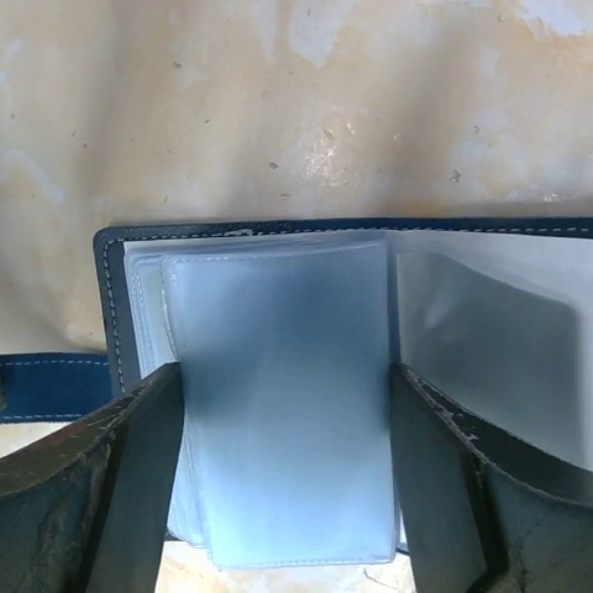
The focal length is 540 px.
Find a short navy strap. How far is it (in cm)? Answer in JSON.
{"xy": [54, 382], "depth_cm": 16.6}
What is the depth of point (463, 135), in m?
0.135
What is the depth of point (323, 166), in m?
0.142
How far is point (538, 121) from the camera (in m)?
0.131
